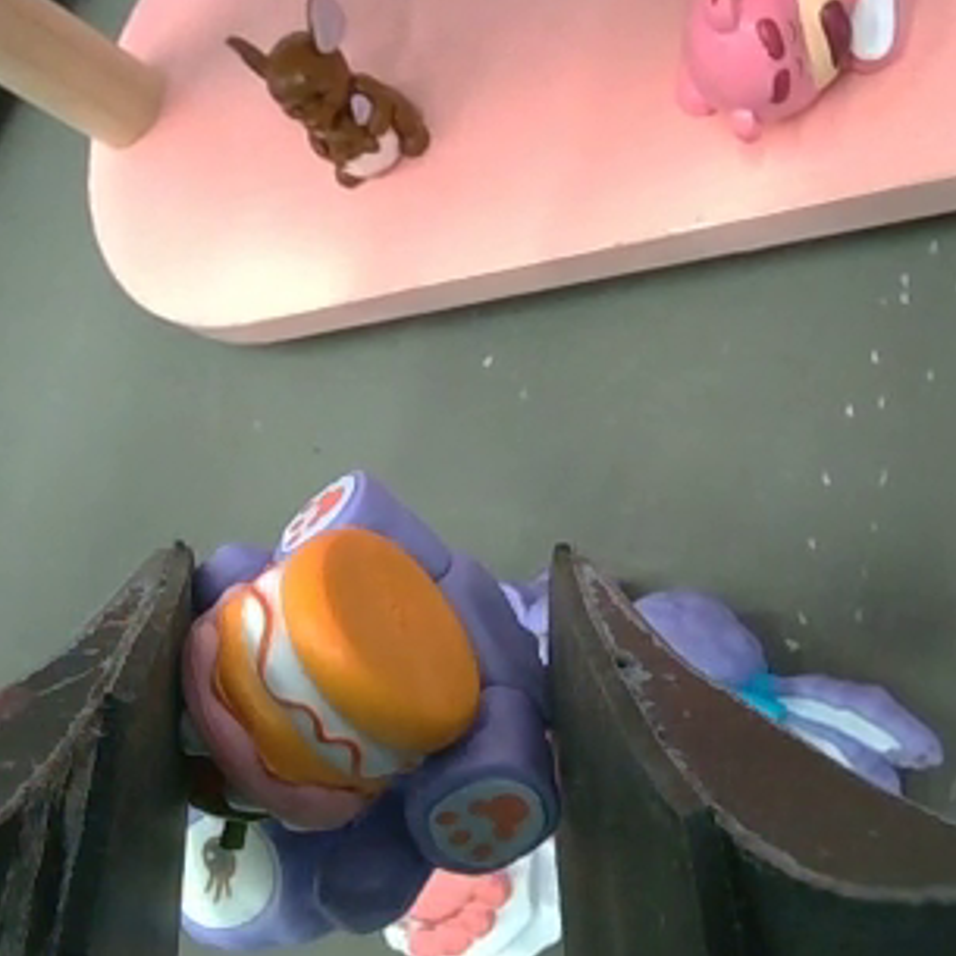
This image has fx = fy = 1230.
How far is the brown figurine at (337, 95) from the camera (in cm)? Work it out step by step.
Real span ~ 4.3 cm
Opposite edges: (292, 35), (392, 167)
Span in pixels = sqrt((392 - 292)**2 + (167 - 35)**2) = 166 px
Depth = focal length * real span / span in pixels = 1230 * 4.3 / 166 = 31.9 cm
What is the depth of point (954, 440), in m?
0.249
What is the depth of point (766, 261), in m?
0.287
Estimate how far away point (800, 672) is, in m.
0.254
